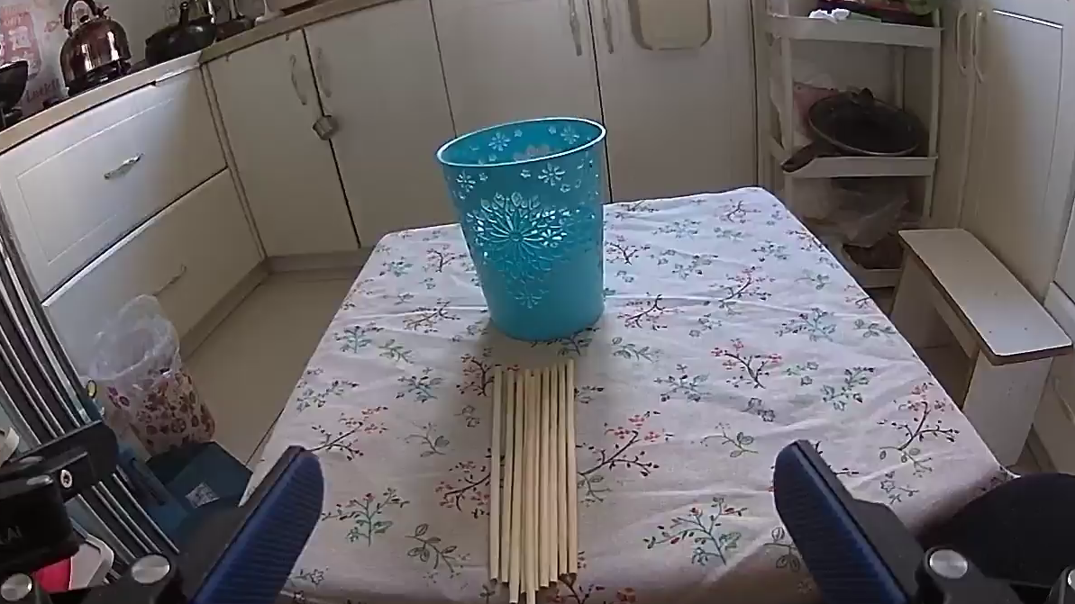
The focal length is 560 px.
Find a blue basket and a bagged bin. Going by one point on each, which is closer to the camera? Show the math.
Blue basket: pixel (526, 183), depth ≈ 38.0 cm
Bagged bin: pixel (150, 391), depth ≈ 86.2 cm
Compare the depths: 38.0 < 86.2
Closer: blue basket
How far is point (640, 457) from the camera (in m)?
0.332
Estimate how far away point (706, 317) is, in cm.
45.4
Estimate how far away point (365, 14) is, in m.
1.193
